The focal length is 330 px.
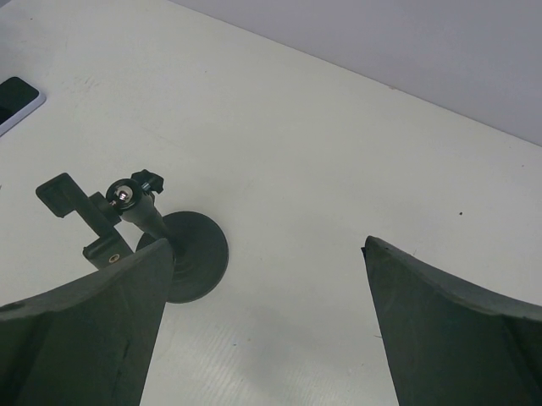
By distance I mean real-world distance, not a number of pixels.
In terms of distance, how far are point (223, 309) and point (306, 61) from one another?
1.345ft

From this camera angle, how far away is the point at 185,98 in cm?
50.9

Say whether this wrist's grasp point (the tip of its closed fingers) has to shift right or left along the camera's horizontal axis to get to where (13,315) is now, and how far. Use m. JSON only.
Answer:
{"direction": "left", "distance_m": 0.052}

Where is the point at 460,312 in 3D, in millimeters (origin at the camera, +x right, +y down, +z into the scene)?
(43, 24, 75)

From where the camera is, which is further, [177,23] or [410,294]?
[177,23]

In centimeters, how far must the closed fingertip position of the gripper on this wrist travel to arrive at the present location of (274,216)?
27.8

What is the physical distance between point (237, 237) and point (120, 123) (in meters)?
0.254

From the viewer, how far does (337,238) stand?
41.5cm

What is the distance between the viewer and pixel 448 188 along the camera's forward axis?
0.445 meters

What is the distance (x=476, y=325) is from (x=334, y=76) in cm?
51.9

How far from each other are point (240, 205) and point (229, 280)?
0.099 metres

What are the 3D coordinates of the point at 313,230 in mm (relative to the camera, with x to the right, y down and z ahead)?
(53, 29, 419)

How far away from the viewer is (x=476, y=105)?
47.9 centimetres

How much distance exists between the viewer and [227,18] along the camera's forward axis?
57.5 cm

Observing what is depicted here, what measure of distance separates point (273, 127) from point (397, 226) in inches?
8.73

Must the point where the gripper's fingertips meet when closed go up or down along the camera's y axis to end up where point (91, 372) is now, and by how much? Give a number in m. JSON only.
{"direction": "down", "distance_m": 0.024}

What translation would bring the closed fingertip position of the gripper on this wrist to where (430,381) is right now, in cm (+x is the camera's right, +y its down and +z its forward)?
(4.5, 3.0, -6.0)

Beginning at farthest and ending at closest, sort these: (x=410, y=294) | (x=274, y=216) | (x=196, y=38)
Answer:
(x=196, y=38) → (x=274, y=216) → (x=410, y=294)

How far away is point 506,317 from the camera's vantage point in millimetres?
63

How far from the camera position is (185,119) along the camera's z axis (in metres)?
0.492

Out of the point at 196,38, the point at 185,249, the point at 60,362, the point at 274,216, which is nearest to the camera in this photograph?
the point at 60,362

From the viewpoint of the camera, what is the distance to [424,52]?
45.4 centimetres

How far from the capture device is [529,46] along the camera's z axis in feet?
1.272

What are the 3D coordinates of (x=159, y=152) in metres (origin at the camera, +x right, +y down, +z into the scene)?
(-0.159, -0.078, 0.468)

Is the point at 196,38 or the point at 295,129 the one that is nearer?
the point at 295,129

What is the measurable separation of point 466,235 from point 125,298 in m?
0.430

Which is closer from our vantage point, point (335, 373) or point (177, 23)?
point (335, 373)
